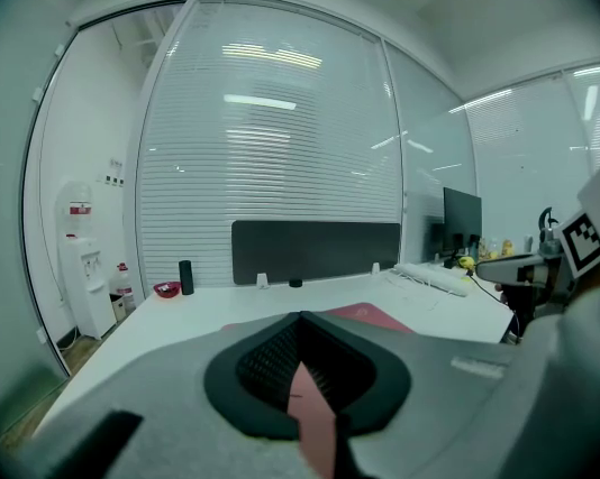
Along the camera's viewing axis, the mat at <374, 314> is 0.44m out.
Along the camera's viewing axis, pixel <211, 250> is 0.58m out.
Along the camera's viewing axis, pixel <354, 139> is 0.70m out.
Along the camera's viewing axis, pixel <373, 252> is 0.77m out.
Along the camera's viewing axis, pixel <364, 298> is 0.55m out.
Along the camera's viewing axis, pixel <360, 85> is 0.67m out.
